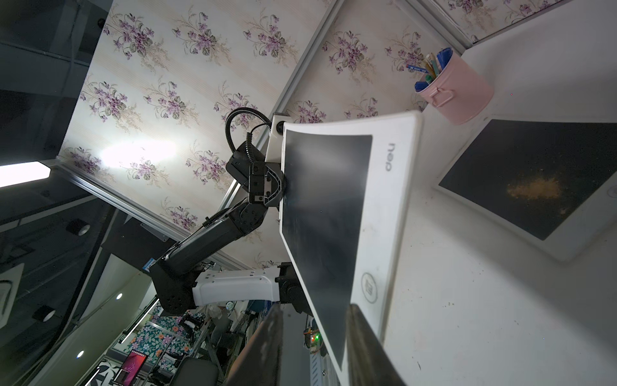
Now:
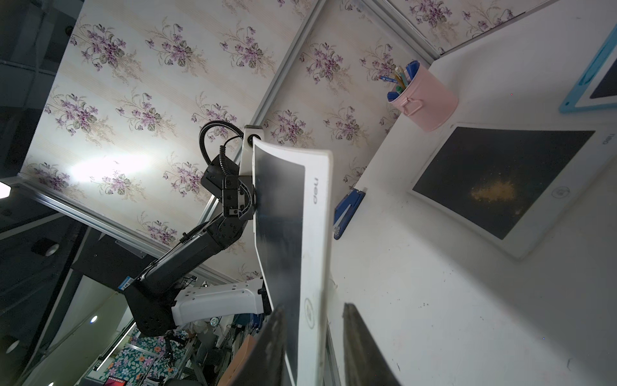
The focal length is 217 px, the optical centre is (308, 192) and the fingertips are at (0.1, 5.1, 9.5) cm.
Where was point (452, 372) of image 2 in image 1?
[479, 375]
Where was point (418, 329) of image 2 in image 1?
[442, 329]
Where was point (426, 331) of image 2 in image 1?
[451, 331]
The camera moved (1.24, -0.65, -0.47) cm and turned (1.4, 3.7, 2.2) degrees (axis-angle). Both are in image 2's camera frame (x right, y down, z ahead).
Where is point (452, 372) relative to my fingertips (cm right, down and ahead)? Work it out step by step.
In image 1: (479, 375)
Lens distortion: small
Without the rotation = (479, 375) rotated by (-1.4, -3.7, -2.2) degrees = (467, 369)
Shift in x = 467 - 452 = 15 px
Pixels from centre = 467 - 308 = 159 px
Depth = (focal length × move right - pixels from centre × move ahead) / shift = (217 × 1.24 - 159 × (-0.47)) / 15 = (269.08 - (-74.73)) / 15 = 343.81 / 15 = 22.9 cm
Right of the camera ≈ 15.2 cm
Down from the camera ≈ 17.9 cm
From the fingertips = (right, down, depth) - fingertips = (15.2, 17.9, 22.9) - (0.1, 5.1, 9.5) = (15.1, 12.8, 13.4) cm
Is that point where the fingertips would close? no
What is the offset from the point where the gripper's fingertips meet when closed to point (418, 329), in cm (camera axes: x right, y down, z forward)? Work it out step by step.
In image 1: (442, 329)
Lens distortion: small
Without the rotation = (442, 329) rotated by (-1.4, -3.7, -2.2) degrees = (430, 326)
Shift in x = 430 - 418 = 12 px
Pixels from centre = 430 - 308 = 122 px
Depth = (focal length × move right - pixels from centre × move ahead) / shift = (217 × 1.24 - 122 × (-0.47)) / 12 = (269.08 - (-57.34)) / 12 = 326.42 / 12 = 27.2 cm
Right of the camera ≈ 13.8 cm
Down from the camera ≈ 16.1 cm
From the fingertips = (right, down, depth) - fingertips = (13.8, 16.1, 27.2) - (0.1, 5.1, 9.5) = (13.7, 11.0, 17.7) cm
Is that point where the fingertips would close? no
